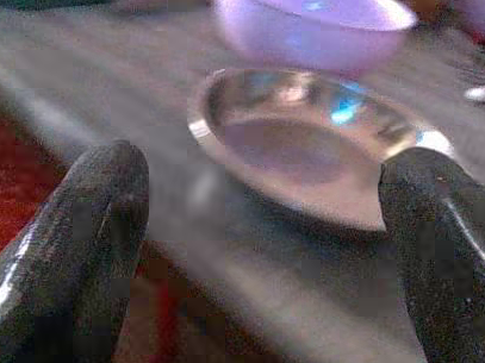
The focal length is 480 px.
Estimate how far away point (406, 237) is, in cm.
8.6
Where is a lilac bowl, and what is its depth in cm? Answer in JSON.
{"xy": [285, 13], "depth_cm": 27.9}
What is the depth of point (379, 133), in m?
0.261
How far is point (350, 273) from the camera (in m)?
0.196
